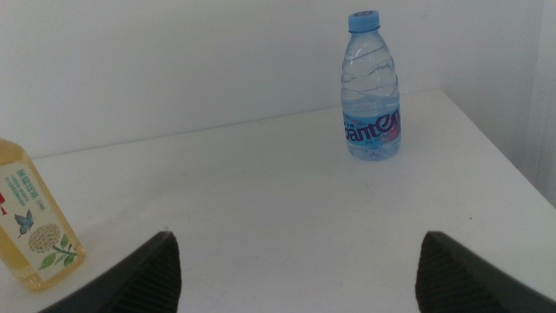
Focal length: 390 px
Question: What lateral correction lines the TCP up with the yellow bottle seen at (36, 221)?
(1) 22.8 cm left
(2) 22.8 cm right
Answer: 1

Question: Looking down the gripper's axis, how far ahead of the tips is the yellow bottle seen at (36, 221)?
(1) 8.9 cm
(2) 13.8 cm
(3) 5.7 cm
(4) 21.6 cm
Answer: 4

